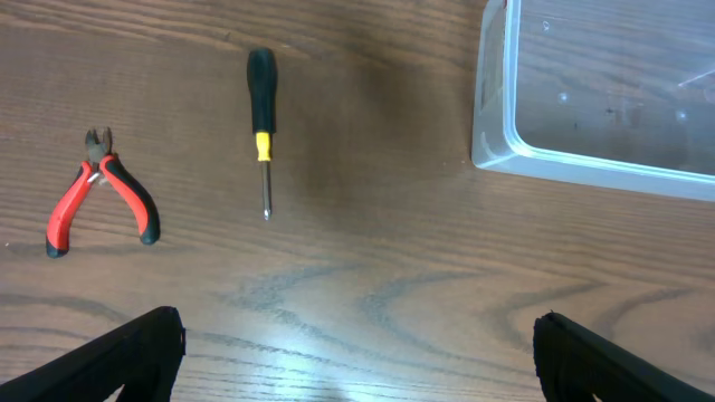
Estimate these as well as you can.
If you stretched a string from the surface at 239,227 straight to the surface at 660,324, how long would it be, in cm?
38.5 cm
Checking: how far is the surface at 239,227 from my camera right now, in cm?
30.9 cm
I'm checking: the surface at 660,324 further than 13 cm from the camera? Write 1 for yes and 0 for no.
1
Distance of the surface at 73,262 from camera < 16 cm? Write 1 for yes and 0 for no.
0
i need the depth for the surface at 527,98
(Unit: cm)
33.9 cm
